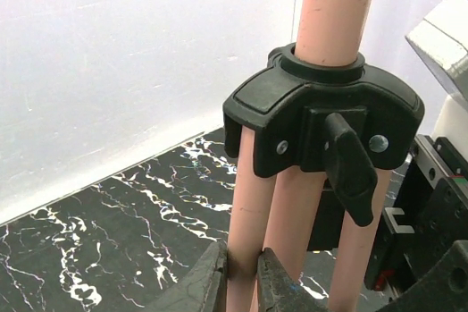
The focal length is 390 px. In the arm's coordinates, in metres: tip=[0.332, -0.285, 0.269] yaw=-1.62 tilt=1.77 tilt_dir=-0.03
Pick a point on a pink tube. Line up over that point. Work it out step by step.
Pink tube: pixel (356, 237)
Going straight down, the gripper lands at: (242, 253)
Offset right in the image ≈ 0.045 m
Offset up in the image ≈ 0.006 m
Image right, in the arm's axes = (cos(yaw), sin(yaw)) = (cos(-1.62), sin(-1.62)) = (-0.049, -0.999)
Image up, in the arm's axes = (-sin(yaw), cos(yaw)) = (0.999, -0.049)
Move = offset right × image right + offset up × image up = 0.045 × (-0.049, -0.999) + 0.006 × (0.999, -0.049) = (0.004, -0.045) m
New position = tip + move = (0.332, -0.285) + (0.004, -0.045) = (0.336, -0.330) m
Length of the move = √(0.004² + (-0.045)²) = 0.045 m
Lined up before moving (within 0.02 m)? 0.045 ≥ 0.02, so no
